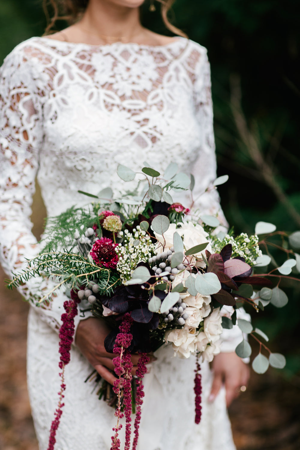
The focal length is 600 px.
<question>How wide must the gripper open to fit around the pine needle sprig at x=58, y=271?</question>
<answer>Roughly 57 mm</answer>
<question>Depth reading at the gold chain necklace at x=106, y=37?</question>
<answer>Roughly 1339 mm</answer>
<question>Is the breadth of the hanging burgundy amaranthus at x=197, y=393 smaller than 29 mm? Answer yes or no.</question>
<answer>Yes</answer>
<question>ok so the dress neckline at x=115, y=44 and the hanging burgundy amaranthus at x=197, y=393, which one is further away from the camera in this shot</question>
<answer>The dress neckline</answer>
